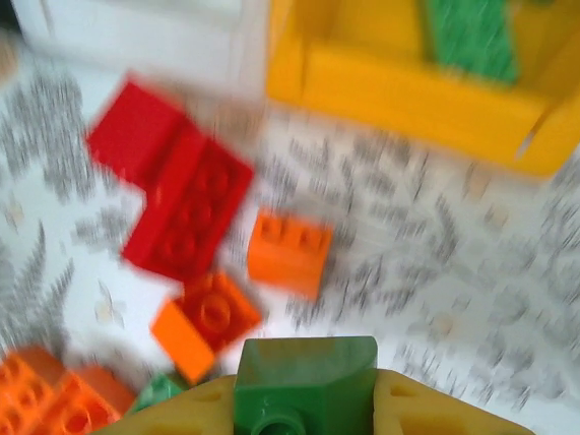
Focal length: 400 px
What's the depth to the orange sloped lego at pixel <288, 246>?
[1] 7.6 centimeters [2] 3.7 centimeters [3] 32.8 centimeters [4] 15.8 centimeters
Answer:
4
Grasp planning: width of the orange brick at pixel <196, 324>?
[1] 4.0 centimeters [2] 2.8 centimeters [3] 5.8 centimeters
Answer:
2
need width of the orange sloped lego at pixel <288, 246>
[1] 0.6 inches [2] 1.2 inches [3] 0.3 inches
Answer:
2
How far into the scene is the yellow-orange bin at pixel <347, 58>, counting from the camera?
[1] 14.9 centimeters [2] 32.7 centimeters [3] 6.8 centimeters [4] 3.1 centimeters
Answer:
1
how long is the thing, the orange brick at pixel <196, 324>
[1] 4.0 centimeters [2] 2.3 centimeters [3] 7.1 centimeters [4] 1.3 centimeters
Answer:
1
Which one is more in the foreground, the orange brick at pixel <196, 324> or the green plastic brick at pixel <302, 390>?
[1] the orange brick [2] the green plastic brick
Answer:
2
